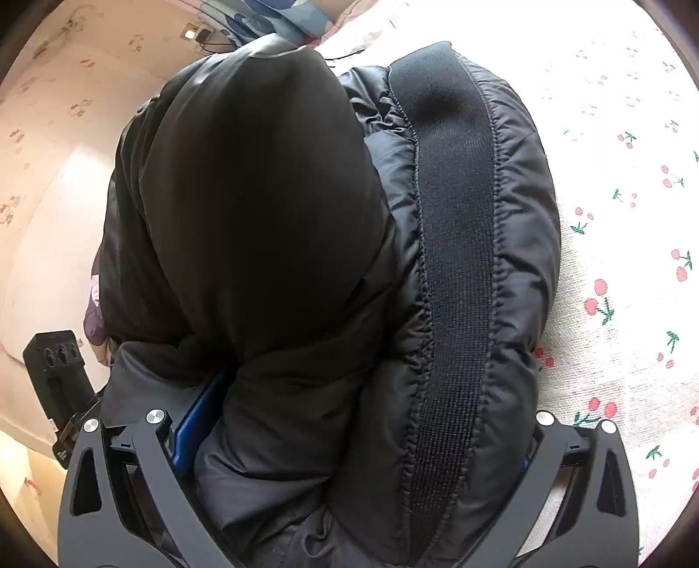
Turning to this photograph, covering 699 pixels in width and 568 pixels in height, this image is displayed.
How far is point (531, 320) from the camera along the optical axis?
74mm

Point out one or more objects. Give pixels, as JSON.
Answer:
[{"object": "ribbed band", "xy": [454, 261]}]

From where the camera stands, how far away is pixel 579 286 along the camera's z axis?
11.7cm

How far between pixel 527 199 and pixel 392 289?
0.215 feet

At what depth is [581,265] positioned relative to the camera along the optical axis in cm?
11.9

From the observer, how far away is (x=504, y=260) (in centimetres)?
8.1

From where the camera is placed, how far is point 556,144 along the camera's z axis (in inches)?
5.74

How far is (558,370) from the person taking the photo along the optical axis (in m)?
0.113

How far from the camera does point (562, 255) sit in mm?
131

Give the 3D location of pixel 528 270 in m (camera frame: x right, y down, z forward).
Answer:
(0.060, -0.005, 0.078)

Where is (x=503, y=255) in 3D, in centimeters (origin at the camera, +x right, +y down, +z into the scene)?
(5.2, -1.0, 8.2)

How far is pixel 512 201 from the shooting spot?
0.279ft
